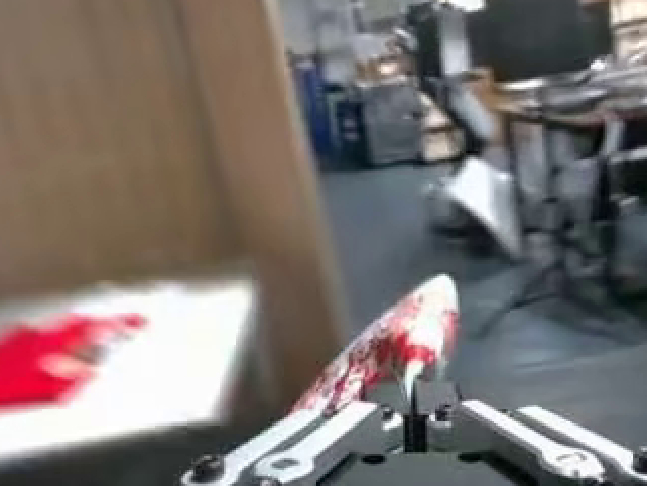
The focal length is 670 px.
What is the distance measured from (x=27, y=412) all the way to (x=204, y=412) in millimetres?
219

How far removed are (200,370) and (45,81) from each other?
0.80 metres

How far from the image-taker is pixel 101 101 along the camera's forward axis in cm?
135.4

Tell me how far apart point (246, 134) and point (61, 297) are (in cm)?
42.2

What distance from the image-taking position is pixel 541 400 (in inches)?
21.70

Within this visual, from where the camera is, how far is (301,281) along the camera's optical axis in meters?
1.15

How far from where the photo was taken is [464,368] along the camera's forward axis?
2.27 metres

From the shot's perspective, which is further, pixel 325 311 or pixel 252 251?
pixel 252 251

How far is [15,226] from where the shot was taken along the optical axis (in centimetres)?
136.8

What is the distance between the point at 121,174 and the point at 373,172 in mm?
5091

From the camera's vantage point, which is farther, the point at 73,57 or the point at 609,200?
the point at 609,200

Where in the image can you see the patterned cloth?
(392, 343)

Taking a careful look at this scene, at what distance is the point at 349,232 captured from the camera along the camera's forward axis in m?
4.39

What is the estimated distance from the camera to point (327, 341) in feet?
3.71

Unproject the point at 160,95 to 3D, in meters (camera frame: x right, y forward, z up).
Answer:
(-0.329, 1.378, 0.300)

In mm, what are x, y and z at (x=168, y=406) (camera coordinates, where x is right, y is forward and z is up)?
(-161, 714, -171)

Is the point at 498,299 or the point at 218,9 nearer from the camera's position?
the point at 218,9

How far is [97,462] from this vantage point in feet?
2.03
